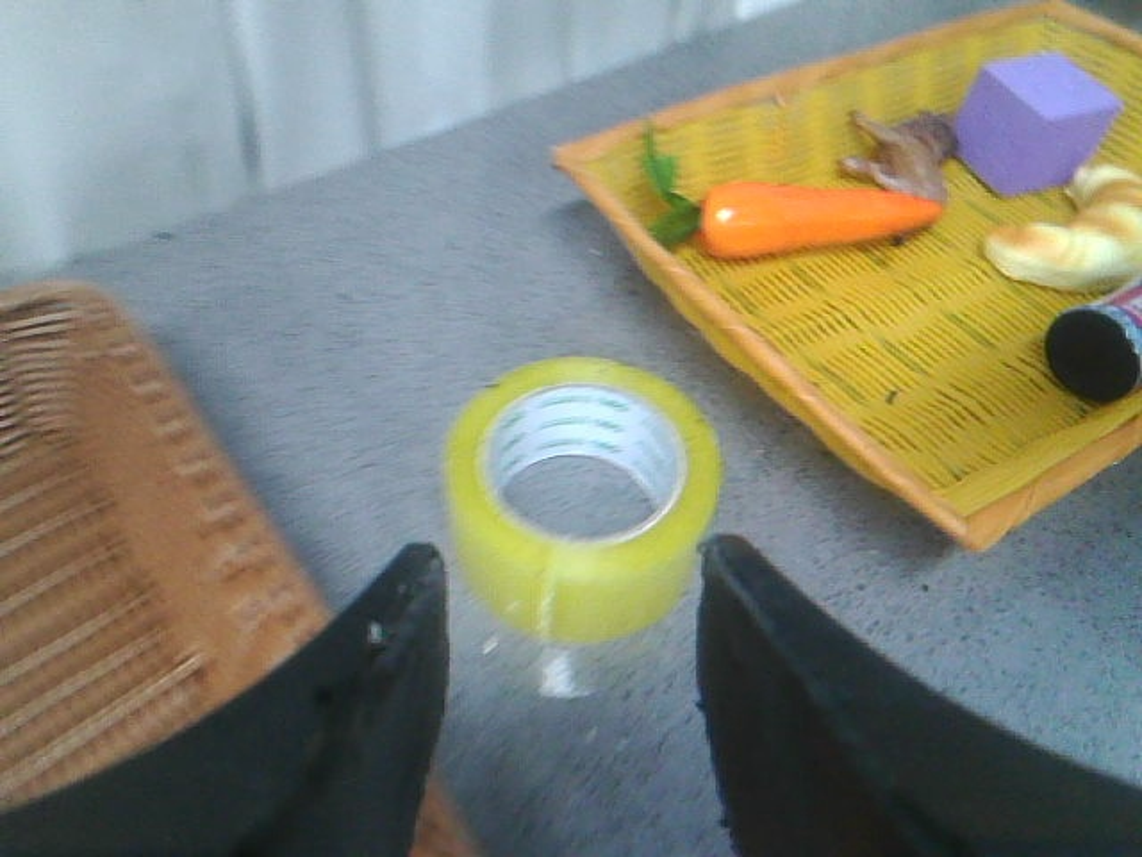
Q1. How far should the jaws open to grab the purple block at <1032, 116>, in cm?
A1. roughly 8.0 cm

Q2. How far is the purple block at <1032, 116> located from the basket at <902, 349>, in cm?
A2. About 17.6 cm apart.

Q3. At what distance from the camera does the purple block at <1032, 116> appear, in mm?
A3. About 515 mm.

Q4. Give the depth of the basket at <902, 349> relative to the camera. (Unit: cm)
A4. I'd say 45.9 cm.

